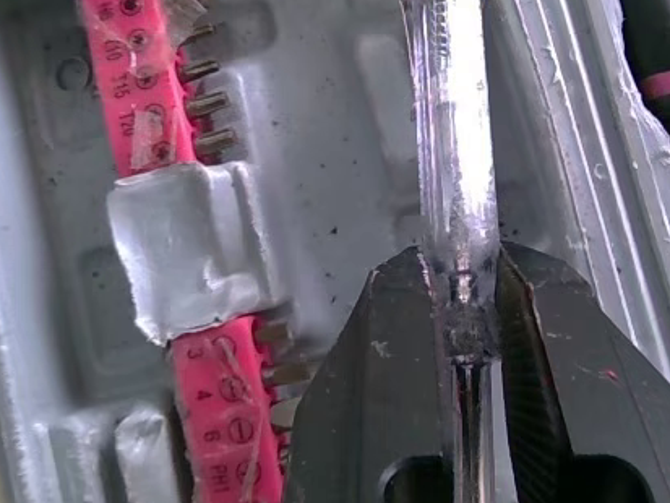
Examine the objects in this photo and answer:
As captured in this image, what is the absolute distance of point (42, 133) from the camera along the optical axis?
0.15 metres

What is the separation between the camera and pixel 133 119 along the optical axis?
0.13 metres

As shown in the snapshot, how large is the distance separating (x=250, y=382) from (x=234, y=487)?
0.065 ft

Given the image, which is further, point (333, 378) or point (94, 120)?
point (94, 120)

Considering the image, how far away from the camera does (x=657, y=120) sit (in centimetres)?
10.9

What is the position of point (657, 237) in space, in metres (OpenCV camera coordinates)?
(0.056, -0.002, 0.104)

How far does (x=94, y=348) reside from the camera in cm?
14.1

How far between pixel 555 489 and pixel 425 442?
1.3 centimetres

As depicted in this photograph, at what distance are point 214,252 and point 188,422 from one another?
0.107ft

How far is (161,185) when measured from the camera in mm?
126

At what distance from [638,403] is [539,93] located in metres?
0.06

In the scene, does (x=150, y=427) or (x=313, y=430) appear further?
(x=150, y=427)

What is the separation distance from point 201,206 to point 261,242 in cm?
1.3

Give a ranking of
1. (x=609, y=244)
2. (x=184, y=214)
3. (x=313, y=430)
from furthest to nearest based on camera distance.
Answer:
(x=184, y=214), (x=609, y=244), (x=313, y=430)

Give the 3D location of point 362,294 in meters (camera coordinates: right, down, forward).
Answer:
(0.004, 0.006, 0.085)

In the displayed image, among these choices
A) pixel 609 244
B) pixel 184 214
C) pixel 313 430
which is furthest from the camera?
pixel 184 214

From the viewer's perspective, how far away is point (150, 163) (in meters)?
0.13

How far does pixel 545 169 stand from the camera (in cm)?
10.8

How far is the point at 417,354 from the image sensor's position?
0.07 m

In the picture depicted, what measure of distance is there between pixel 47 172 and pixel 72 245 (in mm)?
17

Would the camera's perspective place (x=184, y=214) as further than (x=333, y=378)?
Yes

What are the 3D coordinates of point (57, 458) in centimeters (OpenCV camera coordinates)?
(-5.4, 4.1, 13.3)

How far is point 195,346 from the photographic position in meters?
0.12
